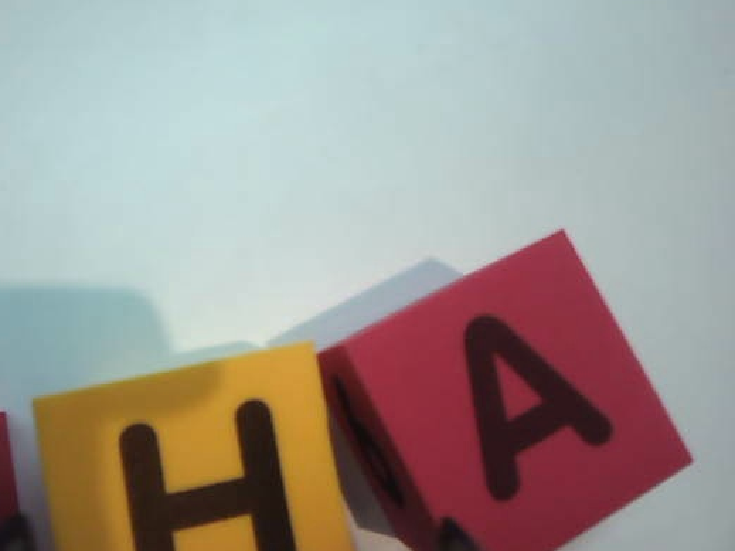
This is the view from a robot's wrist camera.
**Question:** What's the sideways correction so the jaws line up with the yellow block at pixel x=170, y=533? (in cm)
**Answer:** left: 1.1 cm

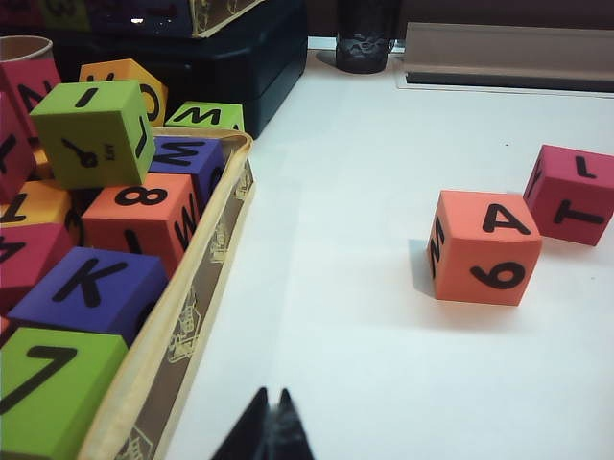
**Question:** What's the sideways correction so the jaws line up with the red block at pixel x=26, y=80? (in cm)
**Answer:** left: 19.5 cm

